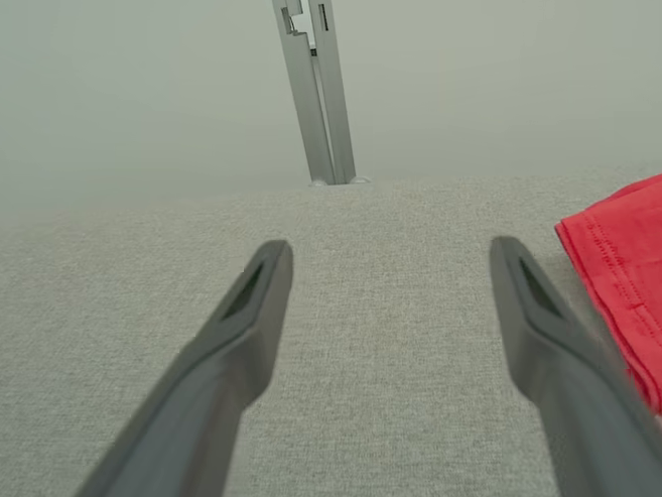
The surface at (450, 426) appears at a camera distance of 23.2 cm.
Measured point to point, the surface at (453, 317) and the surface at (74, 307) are 26.2 cm apart.
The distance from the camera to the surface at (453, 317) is 28.8 cm.
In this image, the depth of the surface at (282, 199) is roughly 47.0 cm.
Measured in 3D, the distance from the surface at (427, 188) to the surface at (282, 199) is 13.6 cm.
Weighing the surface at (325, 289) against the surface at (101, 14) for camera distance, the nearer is the surface at (325, 289).
